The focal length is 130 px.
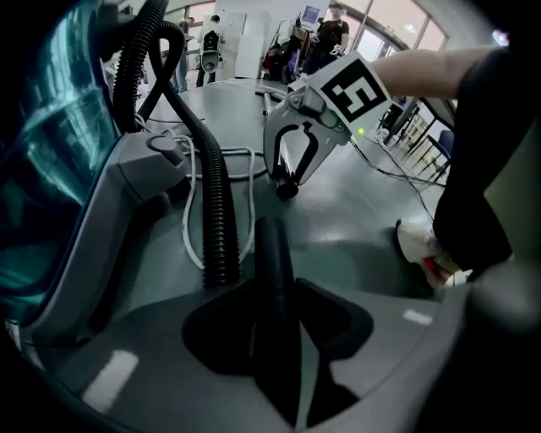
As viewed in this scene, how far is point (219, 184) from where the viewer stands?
157 millimetres

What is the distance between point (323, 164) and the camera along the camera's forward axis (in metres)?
0.303

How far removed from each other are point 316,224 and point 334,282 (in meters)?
0.092

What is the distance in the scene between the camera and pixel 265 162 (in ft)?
0.624

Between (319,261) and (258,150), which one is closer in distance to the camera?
(319,261)

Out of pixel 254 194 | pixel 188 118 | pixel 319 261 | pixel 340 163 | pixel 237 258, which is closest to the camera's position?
pixel 237 258

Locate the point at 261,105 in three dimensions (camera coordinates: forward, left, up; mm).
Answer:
(485, 55, 523)

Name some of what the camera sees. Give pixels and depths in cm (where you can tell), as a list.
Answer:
- black tube [272,253]: 10.5 cm
- white cable [186,222]

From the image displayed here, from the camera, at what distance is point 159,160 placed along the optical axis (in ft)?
0.303

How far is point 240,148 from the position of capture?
0.859ft

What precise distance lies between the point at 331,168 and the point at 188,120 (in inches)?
15.17

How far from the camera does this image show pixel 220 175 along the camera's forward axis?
0.544ft

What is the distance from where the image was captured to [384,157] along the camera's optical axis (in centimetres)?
50.6

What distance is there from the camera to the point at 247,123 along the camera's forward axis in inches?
13.72

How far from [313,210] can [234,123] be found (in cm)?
35.9

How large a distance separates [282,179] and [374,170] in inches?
16.26

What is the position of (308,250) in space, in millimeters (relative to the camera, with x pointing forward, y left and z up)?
(175, -51, -49)

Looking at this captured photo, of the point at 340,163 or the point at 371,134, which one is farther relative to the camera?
the point at 371,134
